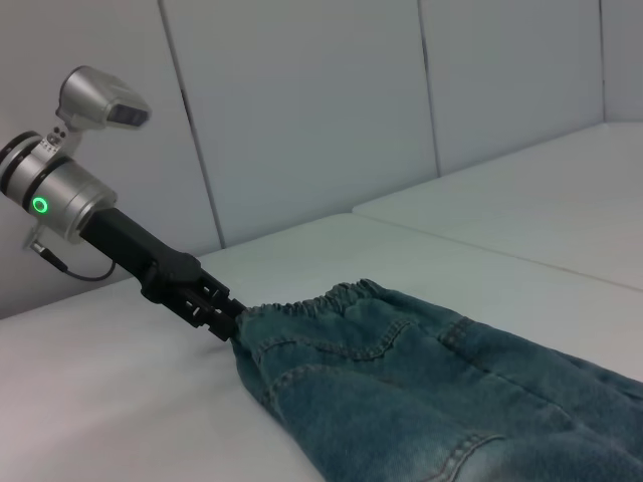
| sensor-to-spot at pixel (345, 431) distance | 37.4 centimeters |
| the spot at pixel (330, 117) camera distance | 91.5 centimeters |
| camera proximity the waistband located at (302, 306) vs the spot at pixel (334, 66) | the waistband located at (302, 306) |
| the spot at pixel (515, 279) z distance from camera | 57.6 centimeters |
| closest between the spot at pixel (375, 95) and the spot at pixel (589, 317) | the spot at pixel (589, 317) |
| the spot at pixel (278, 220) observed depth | 90.9 centimeters |
